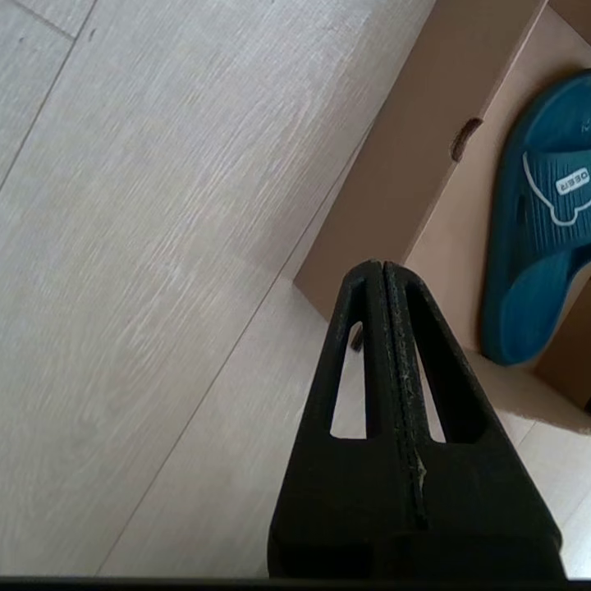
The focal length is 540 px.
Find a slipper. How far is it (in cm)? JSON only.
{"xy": [559, 203], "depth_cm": 45.2}
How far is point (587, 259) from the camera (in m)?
0.509
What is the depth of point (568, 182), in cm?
45.0
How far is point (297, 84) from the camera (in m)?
0.369
